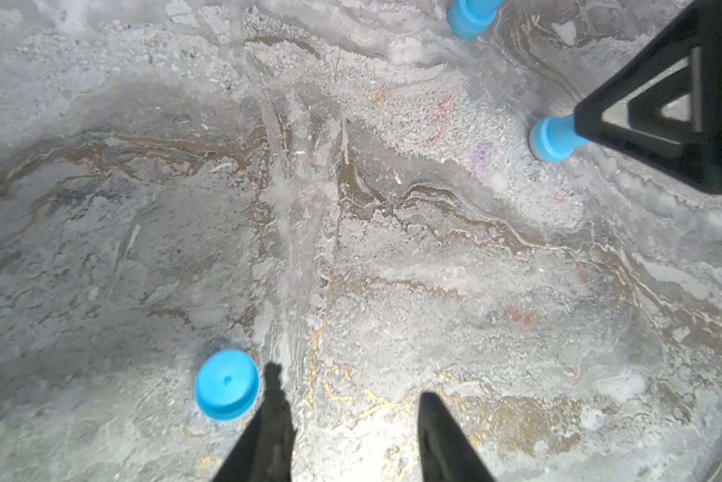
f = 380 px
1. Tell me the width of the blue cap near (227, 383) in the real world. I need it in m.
0.026 m wide.
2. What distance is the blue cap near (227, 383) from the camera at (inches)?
The camera is 6.4 in from the blue cap near (227, 383).
